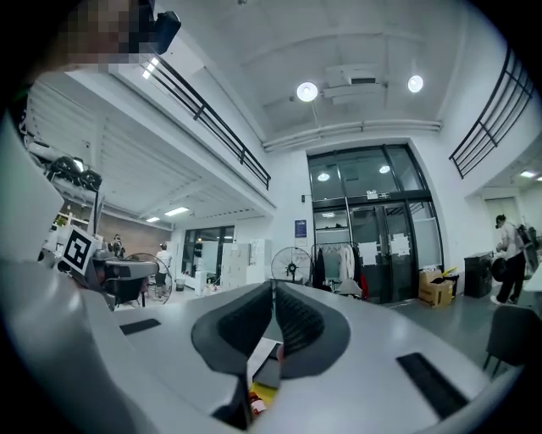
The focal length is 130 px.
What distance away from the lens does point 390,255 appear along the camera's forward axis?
256.9cm

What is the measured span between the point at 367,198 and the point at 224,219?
465.1 cm

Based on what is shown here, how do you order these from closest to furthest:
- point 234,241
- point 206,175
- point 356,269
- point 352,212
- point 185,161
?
1. point 185,161
2. point 206,175
3. point 356,269
4. point 352,212
5. point 234,241

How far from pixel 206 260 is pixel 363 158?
6.953m

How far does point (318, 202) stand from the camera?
3.612m

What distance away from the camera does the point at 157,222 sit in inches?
192.89

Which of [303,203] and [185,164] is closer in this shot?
[185,164]

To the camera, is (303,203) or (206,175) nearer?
(206,175)

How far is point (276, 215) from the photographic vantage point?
3.734 meters

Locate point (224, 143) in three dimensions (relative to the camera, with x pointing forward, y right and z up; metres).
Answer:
(2.321, -1.009, 1.596)

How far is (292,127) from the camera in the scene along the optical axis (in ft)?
14.378

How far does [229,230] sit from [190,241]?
2.440 meters

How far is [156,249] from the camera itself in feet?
15.732

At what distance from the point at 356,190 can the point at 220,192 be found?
376.4cm

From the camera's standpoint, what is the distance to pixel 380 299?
7.879ft

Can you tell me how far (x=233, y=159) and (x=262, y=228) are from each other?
2193 millimetres

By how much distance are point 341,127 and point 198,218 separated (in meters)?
6.346

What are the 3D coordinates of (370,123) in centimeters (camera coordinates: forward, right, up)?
(282.0, 297.5, 300.9)

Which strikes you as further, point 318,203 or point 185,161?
point 318,203

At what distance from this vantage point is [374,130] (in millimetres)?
3036

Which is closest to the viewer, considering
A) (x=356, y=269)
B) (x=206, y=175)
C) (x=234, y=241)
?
(x=206, y=175)

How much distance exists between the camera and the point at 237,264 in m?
3.294

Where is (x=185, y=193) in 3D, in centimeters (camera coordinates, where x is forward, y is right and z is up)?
(250.7, -195.9, 61.0)
